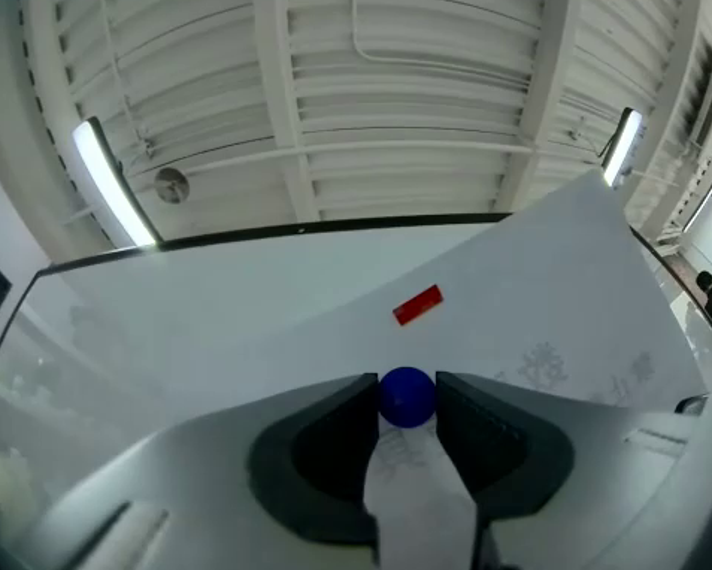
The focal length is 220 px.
Who's closer to the camera, the spot at pixel (397, 261) or the round blue magnet?
the round blue magnet
